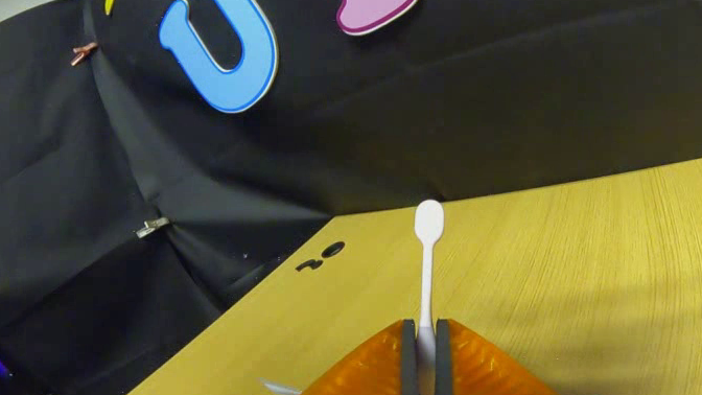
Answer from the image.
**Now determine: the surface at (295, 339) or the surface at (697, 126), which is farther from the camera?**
the surface at (295, 339)

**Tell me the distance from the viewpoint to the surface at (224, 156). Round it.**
0.74 m

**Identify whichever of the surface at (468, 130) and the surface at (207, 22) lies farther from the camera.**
the surface at (207, 22)

